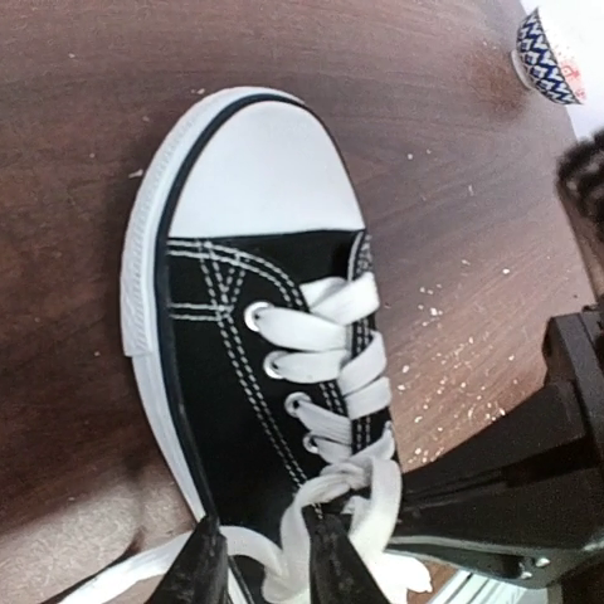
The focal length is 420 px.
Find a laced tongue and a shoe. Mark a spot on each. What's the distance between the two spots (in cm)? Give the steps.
Laced tongue: at (339, 302), depth: about 12.6 cm
Shoe: at (252, 342), depth: about 12.6 cm
Gap in the image plane: about 2.9 cm
Depth gap = 12.6 - 12.6 = 0.0 cm
Total distance = sqrt(gap in the image plane^2 + depth gap^2) = sqrt(2.9^2 + 0.0^2) = 2.9 cm
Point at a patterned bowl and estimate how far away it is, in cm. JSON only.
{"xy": [546, 66], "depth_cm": 30.0}
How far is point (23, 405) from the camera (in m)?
0.120
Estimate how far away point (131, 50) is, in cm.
14.2
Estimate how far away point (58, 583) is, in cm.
11.8
